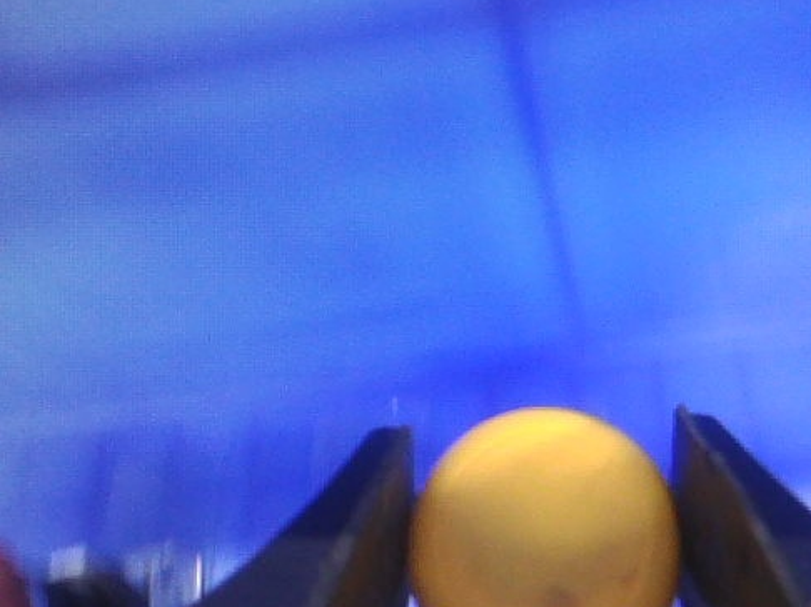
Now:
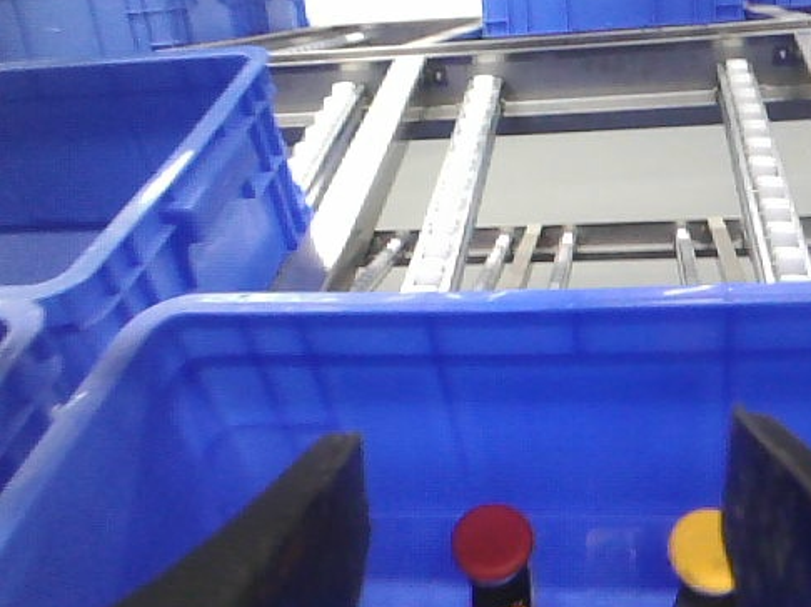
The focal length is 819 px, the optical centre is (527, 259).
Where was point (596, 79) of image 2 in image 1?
out of view
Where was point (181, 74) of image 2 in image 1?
out of view
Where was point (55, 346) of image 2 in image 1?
out of view
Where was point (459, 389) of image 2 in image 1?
out of view
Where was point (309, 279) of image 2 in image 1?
out of view
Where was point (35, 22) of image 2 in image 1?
out of view
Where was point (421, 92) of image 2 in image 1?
out of view
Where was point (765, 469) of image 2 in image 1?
on the gripper
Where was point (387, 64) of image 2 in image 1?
out of view
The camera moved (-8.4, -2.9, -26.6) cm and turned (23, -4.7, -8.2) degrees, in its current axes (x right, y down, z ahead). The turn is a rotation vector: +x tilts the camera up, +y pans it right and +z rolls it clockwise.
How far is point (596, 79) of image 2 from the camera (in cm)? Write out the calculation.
Match in image 1: out of view, so can't triangulate
Depth by eye ≈ 102.2 cm
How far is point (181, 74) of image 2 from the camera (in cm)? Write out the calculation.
Match in image 1: out of view, so can't triangulate
Depth by eye ≈ 68.7 cm
